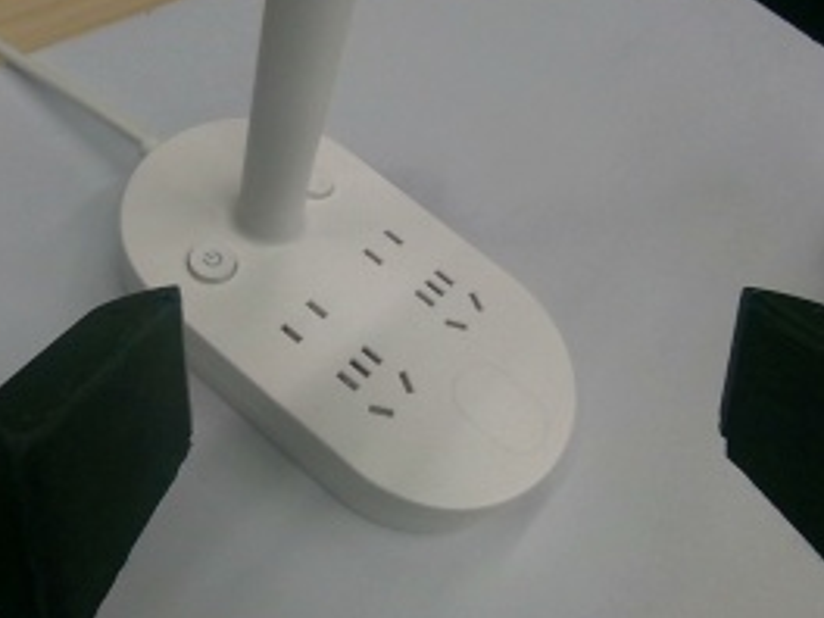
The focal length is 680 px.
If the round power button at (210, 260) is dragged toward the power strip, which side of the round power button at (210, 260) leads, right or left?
right
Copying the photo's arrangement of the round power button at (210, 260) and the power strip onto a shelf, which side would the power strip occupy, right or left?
right
